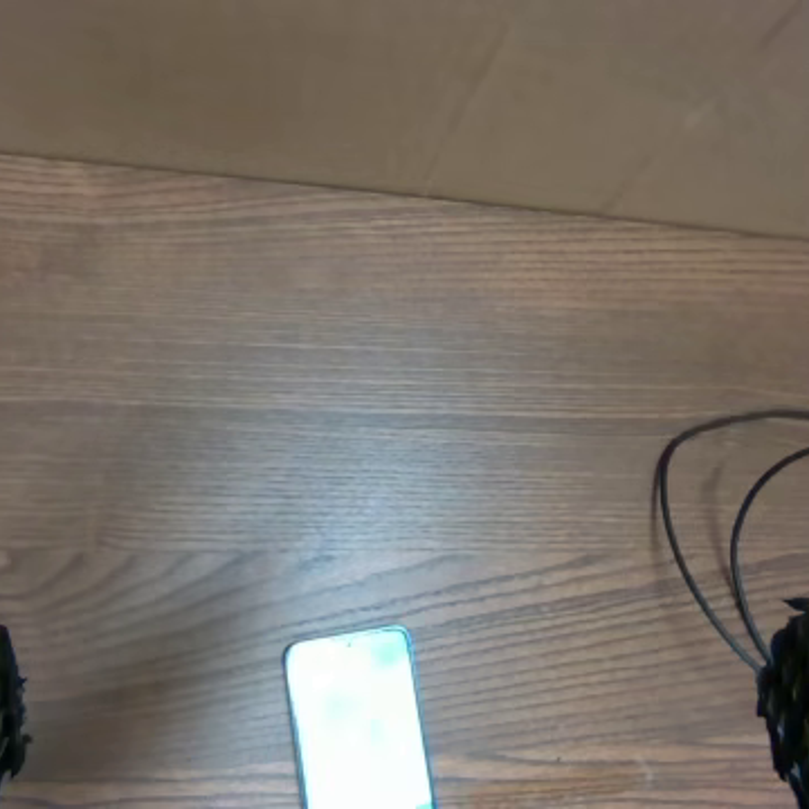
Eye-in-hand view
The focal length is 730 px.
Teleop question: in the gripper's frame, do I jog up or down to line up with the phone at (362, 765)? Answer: down
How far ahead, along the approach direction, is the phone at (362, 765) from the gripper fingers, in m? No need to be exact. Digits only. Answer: 0.22
